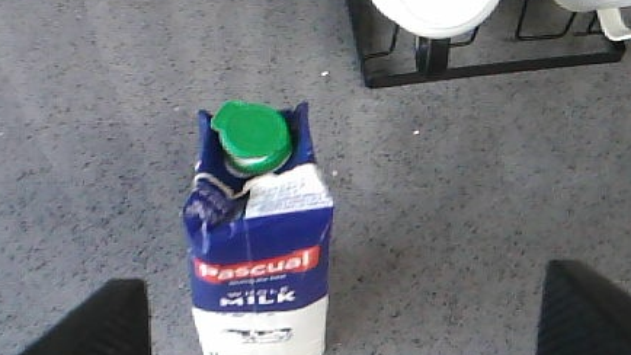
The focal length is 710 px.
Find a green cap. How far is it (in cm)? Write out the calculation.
Pixel: (253, 128)
Endpoints: (235, 100), (273, 169)
Size in the image = sqrt((273 - 235)**2 + (169 - 100)**2) = 79 px
Physical size ~ 3.8 cm
Depth = focal length * physical size / size in the image = 710 * 3.8 / 79 = 34.2 cm
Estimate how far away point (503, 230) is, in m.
0.532
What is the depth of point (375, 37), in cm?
61.5
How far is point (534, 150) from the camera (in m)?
0.573
